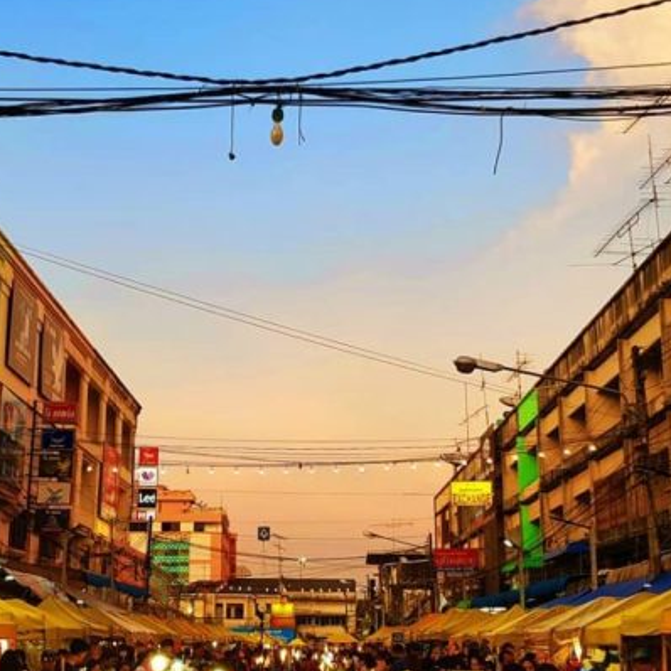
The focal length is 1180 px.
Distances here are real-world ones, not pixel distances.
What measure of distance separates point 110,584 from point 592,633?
41230 millimetres

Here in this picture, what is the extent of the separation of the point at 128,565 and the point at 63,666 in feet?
170

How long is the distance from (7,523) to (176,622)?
899 centimetres

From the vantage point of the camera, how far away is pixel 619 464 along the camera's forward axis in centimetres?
4581

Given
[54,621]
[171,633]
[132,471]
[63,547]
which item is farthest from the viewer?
[132,471]

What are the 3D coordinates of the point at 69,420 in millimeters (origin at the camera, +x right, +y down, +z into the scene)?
(-10538, 3381, 46159)

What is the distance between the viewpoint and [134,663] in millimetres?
27335

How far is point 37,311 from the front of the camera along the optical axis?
157 feet

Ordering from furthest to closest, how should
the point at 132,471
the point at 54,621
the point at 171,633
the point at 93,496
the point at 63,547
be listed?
1. the point at 132,471
2. the point at 93,496
3. the point at 63,547
4. the point at 171,633
5. the point at 54,621

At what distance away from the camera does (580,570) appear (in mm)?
51192

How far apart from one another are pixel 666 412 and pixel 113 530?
35.3m

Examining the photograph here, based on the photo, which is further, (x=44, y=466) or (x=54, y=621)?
(x=44, y=466)

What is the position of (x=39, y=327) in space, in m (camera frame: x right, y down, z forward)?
(-12.19, -0.31, 47.87)

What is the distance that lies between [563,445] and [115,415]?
28400 millimetres

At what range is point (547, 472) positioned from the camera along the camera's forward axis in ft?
194

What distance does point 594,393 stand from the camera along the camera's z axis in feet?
166

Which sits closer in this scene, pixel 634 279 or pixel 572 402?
pixel 634 279

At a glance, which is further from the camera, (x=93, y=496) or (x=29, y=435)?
(x=93, y=496)

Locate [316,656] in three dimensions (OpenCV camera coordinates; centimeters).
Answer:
(-85, 1378, 5043)

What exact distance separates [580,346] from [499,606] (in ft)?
52.5

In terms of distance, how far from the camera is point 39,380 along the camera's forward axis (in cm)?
4755

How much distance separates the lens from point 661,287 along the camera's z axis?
39120 mm

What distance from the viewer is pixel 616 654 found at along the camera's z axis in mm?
27529
